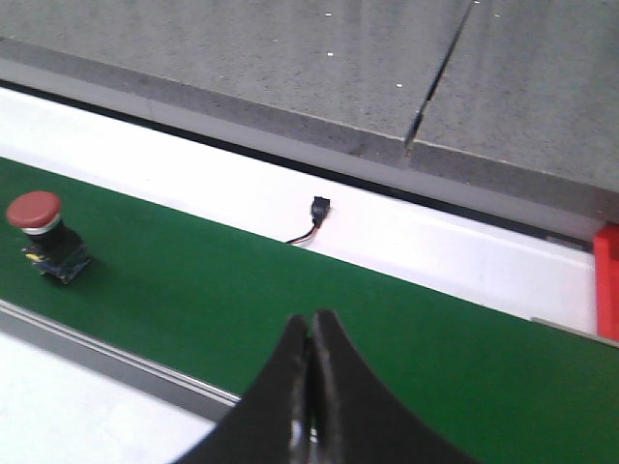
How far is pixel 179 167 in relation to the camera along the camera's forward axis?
2.051 ft

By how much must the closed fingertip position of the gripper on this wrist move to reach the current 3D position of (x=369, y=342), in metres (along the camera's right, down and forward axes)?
(0.046, 0.063, 0.256)

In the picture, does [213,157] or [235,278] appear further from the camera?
[213,157]

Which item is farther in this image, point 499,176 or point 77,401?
point 499,176

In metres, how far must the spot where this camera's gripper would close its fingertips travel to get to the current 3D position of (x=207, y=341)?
0.27

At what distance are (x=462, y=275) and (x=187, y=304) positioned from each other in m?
0.29

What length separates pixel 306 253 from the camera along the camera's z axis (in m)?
0.43

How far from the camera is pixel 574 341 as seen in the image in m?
0.38

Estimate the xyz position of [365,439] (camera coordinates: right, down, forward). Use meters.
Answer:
(0.008, 0.029, 0.064)

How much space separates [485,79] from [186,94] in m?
0.38

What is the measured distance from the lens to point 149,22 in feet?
2.32

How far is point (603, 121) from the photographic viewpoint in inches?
21.57

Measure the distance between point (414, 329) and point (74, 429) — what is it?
0.945 ft

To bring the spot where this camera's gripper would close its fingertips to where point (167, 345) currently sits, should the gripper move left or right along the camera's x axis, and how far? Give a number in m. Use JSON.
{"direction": "left", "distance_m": 0.110}

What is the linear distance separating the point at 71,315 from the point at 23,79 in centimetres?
51.2

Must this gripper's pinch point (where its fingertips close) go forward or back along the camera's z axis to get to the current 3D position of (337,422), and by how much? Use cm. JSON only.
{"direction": "back", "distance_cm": 4.7}

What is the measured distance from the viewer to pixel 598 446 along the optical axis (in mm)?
324

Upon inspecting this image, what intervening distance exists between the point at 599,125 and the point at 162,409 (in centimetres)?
54.1

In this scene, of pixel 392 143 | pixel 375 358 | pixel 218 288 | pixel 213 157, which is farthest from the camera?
pixel 213 157

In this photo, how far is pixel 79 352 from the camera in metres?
0.40

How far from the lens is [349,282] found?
1.347 feet

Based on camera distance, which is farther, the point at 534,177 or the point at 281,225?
the point at 281,225

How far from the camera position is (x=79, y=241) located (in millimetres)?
406

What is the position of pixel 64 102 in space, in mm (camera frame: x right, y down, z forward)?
(-365, -178, 724)

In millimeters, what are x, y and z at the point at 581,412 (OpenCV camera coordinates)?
(194, 135, 339)

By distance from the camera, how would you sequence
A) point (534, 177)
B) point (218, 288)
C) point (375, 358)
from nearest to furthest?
point (375, 358), point (218, 288), point (534, 177)

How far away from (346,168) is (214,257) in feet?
0.75
